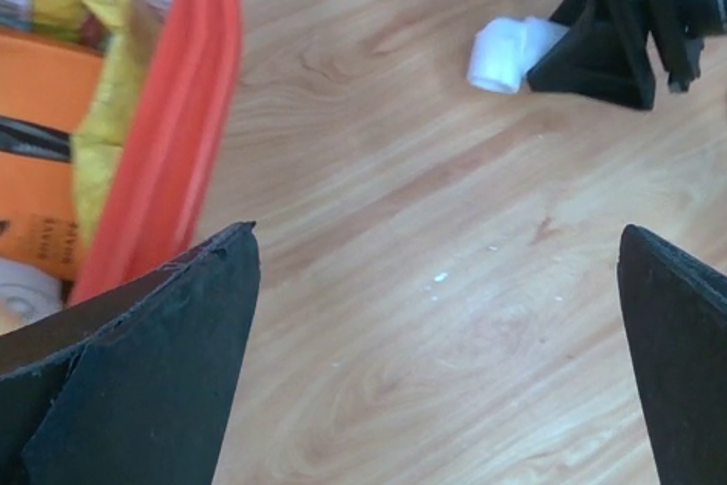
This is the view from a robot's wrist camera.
Starting at the middle of the photo, does the path to the white elbow fitting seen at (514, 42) head away from or towards the right border?

towards

Going to the white elbow fitting and then back again, does the gripper move rightward first, in the camera's view?

yes

